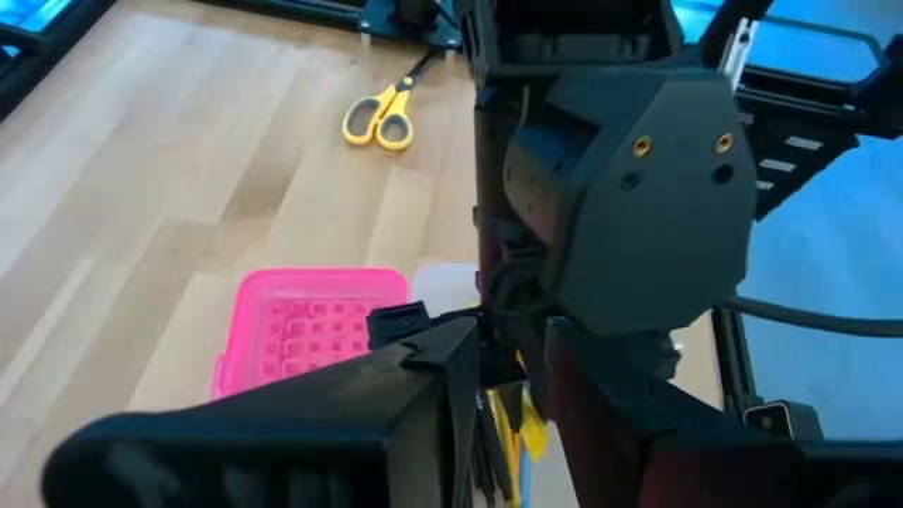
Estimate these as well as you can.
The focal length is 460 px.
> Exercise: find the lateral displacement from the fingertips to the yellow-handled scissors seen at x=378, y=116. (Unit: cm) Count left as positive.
+10
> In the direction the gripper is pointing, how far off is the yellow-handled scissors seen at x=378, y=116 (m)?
0.43
